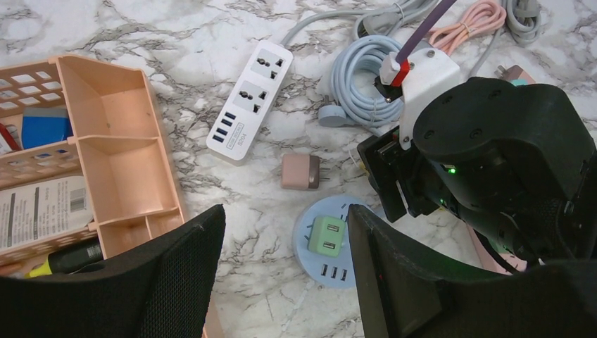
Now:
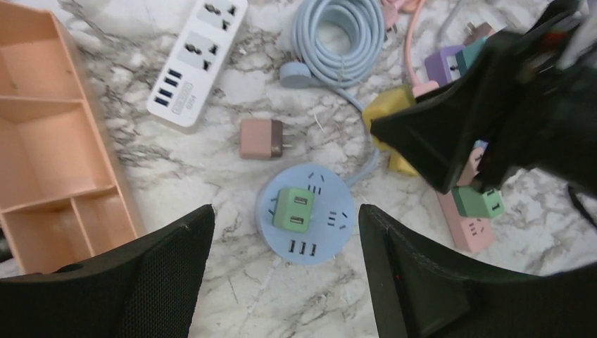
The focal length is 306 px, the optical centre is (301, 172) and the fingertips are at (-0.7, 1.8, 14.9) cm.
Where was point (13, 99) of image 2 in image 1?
[108, 137]
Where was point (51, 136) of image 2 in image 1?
[132, 166]
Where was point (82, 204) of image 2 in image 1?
[152, 222]
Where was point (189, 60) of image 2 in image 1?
[242, 105]
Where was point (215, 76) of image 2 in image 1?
[263, 117]
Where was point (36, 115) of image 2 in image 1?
[123, 149]
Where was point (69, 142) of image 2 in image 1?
[145, 171]
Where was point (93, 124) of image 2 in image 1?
[164, 157]
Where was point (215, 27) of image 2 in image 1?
[264, 77]
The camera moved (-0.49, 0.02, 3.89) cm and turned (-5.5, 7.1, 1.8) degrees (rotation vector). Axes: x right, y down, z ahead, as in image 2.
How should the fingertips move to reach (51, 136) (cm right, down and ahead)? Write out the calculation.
In image 1: (132, 166)
Lens distortion: small
With the camera's turn undone = (132, 166) rotated by (5.5, -7.1, -1.8) degrees = (77, 141)
Disparity in x = 77 − 51 = 26 px
Pixels from centre = 77 − 301 = -224 px
Depth = (focal length × move right − pixels from centre × move ahead) ÷ disparity = (306 × (-0.49) − (-224) × 3.89) ÷ 26 = (-149.94 − (-871.36)) ÷ 26 = 721.42 ÷ 26 = 27.7 cm
Right of the camera ≈ -23.0 cm
Down from the camera ≈ -3.4 cm
Offset = (right, down, depth) − fingertips = (-23.0, -3.4, 27.7) − (-0.7, 1.8, 14.9) = (-22.3, -5.2, 12.8) cm
Between the fingers? no
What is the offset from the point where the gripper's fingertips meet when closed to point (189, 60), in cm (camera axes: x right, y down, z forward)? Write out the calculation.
In image 1: (242, 105)
Lens distortion: small
With the camera's turn undone = (242, 105) rotated by (5.5, -7.1, -1.8) degrees = (197, 73)
Disparity in y = 73 − 60 = 13 px
Pixels from centre = 73 − 172 = -99 px
Depth = (focal length × move down − pixels from centre × move ahead) ÷ disparity = (306 × 0.02 − (-99) × 3.89) ÷ 13 = (6.12 − (-385.11)) ÷ 13 = 391.23 ÷ 13 = 30.1 cm
Right of the camera = (x − centre x) × depth ÷ focal length = (189 − 301) × 30.1 ÷ 306 = -11.0 cm
Down from the camera = (y − centre y) × depth ÷ focal length = (60 − 172) × 30.1 ÷ 306 = -11.0 cm
Offset = (right, down, depth) − fingertips = (-11.0, -11.0, 30.1) − (-0.7, 1.8, 14.9) = (-10.3, -12.8, 15.2) cm
Between the fingers? no
